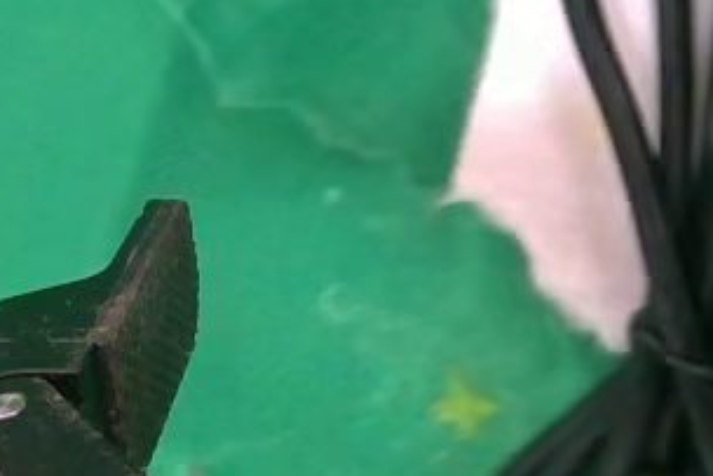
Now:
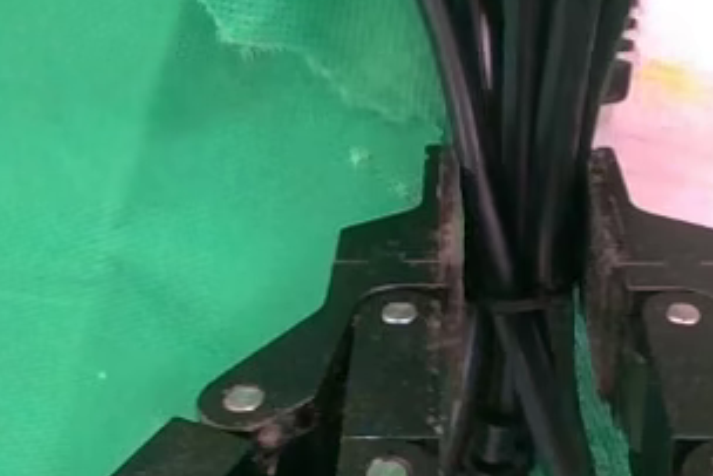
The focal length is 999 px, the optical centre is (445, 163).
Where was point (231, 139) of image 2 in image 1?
[213, 175]
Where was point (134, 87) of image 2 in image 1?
[123, 127]
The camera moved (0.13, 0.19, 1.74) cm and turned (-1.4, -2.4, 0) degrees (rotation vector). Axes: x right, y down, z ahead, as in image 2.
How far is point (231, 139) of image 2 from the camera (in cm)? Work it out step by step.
Match in image 1: (213, 175)
Lens distortion: small
Corrected for the turn = (213, 175) rotated by (1.4, 2.4, 0) degrees = (257, 151)
Disparity in x = 257 - 231 = 26 px
Pixels from centre = 257 - 445 = -188 px
Depth = (focal length × move right - pixels from centre × move ahead) / disparity = (999 × 0.13 - (-188) × 1.74) / 26 = (129.87 - (-327.12)) / 26 = 456.99 / 26 = 17.6 cm
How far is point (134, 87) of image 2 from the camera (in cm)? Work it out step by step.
Match in image 1: (123, 127)
Lens distortion: small
Corrected for the turn = (123, 127) rotated by (1.4, 2.4, 0) degrees = (168, 103)
Disparity in x = 168 - 134 = 34 px
Pixels from centre = 168 - 445 = -277 px
Depth = (focal length × move right - pixels from centre × move ahead) / disparity = (999 × 0.13 - (-277) × 1.74) / 34 = (129.87 - (-481.98)) / 34 = 611.85 / 34 = 18.0 cm
